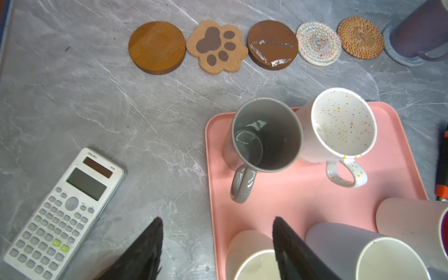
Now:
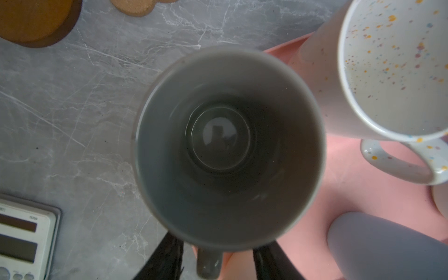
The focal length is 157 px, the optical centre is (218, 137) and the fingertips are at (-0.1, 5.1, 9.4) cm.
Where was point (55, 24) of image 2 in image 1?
[168, 66]
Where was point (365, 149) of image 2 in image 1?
[328, 171]
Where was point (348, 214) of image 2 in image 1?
[318, 224]
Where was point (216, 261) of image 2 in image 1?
[249, 179]
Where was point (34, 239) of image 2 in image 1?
[106, 183]
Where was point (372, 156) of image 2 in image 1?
[332, 177]
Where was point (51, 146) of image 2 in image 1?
[137, 128]
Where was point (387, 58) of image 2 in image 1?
[339, 127]
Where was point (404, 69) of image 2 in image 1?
[346, 133]
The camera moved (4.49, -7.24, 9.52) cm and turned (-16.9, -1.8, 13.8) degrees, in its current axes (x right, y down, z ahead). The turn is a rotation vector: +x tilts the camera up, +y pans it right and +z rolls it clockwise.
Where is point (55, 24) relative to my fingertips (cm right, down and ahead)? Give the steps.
Same point in image 1: (168, 66)
Lens distortion: small
With the camera's turn undone = (168, 66) rotated by (16.9, 1.8, -13.8) degrees = (140, 19)
Disparity in x = 140 - 55 = 85 px
Pixels from centre = 140 - 218 = -78 px
Depth = (focal length * move right - pixels from centre * move ahead) / disparity = (157 * 4.49 - (-78) * 9.52) / 85 = (704.93 - (-742.56)) / 85 = 1447.49 / 85 = 17.0 cm
Right of the camera: about -17.7 cm
Down from the camera: about -11.4 cm
Offset = (right, down, depth) - fingertips = (-17.7, -11.4, 17.0) - (-0.1, 5.1, 9.4) = (-17.6, -16.5, 7.6) cm
Between the fingers? no
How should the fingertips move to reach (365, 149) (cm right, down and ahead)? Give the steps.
Same point in image 1: (328, 171)
Lens distortion: small
With the camera's turn undone = (328, 171) rotated by (16.9, 1.8, -13.8) degrees = (336, 96)
Disparity in y = 96 - 149 = -53 px
Pixels from centre = 96 - 137 = -41 px
Depth = (focal length * move down - pixels from centre * move ahead) / disparity = (157 * (-7.24) - (-41) * 9.52) / (-53) = (-1136.68 - (-390.32)) / (-53) = -746.36 / (-53) = 14.1 cm
Right of the camera = (x - centre x) * depth / focal length = (365 - 218) * 14.1 / 157 = 13.2 cm
Down from the camera = (y - centre y) * depth / focal length = (149 - 137) * 14.1 / 157 = 1.1 cm
Offset = (right, down, depth) - fingertips = (13.2, 1.1, 14.1) - (-0.1, 5.1, 9.4) = (13.3, -4.0, 4.7) cm
Between the fingers? no
